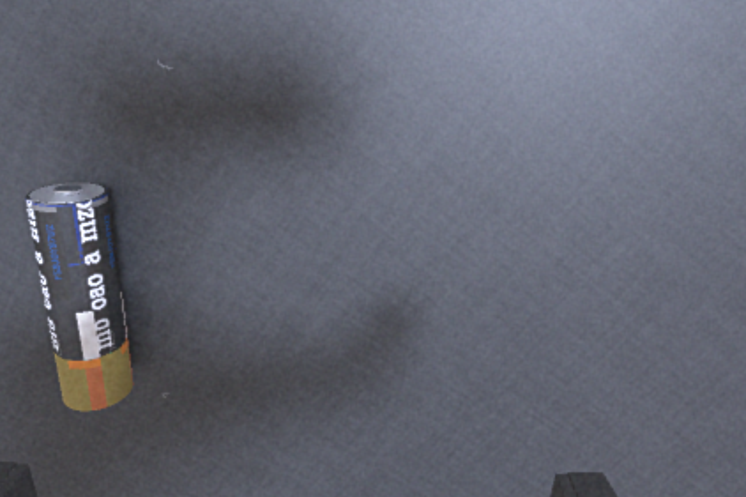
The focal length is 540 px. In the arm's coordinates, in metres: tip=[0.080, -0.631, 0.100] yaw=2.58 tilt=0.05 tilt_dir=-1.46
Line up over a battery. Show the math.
Battery: pixel (82, 292)
Where the gripper would land: (342, 256)
Offset right in the picture: about -0.074 m
Offset up in the picture: about -0.006 m
Picture right, in the arm's axes = (cos(yaw), sin(yaw)) = (cos(2.58), sin(2.58)) = (-0.846, 0.533)
Picture up, in the arm's axes = (-sin(yaw), cos(yaw)) = (-0.533, -0.846)
Move = offset right * picture right + offset up * picture up = -0.074 * (-0.846, 0.533) + (-0.006) * (-0.533, -0.846) = (0.066, -0.034) m
New position = tip + move = (0.080, -0.631) + (0.066, -0.034) = (0.146, -0.665) m
Distance to move = sqrt(0.066^2 + (-0.034)^2) = 0.074 m
Already lined up (within 0.02 m)? 0.074 >= 0.02, so no
